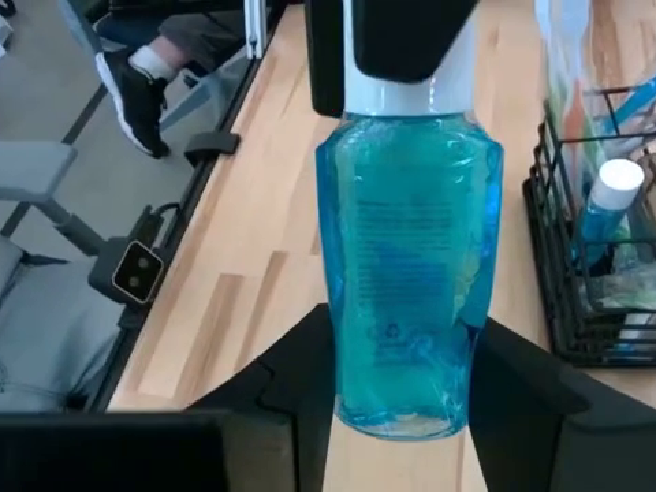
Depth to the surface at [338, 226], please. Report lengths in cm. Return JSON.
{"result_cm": 8.3}
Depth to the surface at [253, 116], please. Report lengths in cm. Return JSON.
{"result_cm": 49.9}
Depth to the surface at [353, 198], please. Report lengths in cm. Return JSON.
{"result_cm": 7.9}
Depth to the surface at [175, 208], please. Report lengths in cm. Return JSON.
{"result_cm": 45.4}
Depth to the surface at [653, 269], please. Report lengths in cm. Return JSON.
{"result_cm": 16.9}
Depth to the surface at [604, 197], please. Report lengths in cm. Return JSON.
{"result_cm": 24.4}
